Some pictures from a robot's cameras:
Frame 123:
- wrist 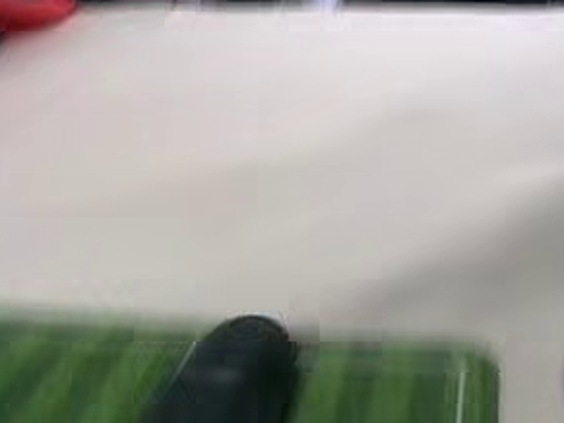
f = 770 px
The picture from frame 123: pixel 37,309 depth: 35.8 centimetres
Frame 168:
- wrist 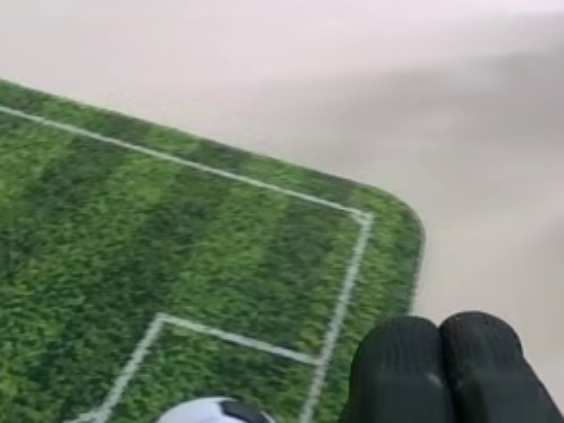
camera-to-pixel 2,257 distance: 15.0 centimetres
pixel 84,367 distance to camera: 12.9 centimetres
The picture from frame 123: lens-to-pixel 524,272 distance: 34.4 centimetres
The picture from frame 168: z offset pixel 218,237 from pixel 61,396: 3.9 centimetres
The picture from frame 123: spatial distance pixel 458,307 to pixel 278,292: 8.2 centimetres
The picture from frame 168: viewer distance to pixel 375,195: 18.4 centimetres
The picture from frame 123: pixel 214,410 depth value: 8.0 centimetres
